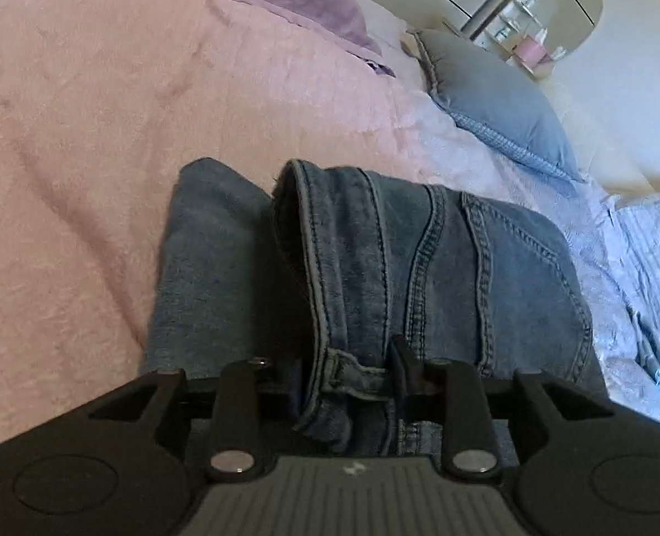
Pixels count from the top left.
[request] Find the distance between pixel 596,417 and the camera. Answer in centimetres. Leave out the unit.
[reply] 7.0
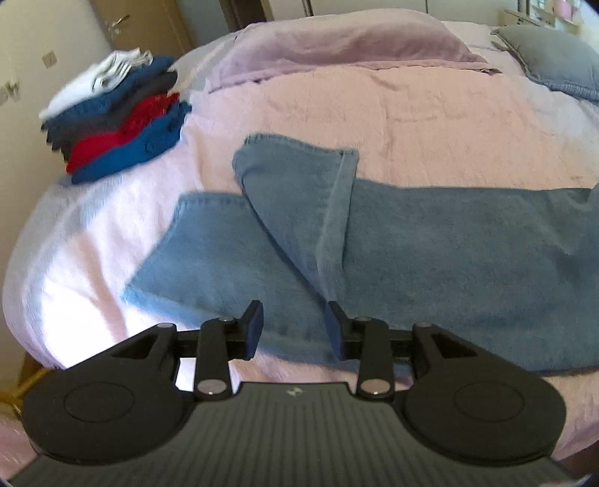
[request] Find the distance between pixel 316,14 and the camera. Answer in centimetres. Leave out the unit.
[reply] 156.3
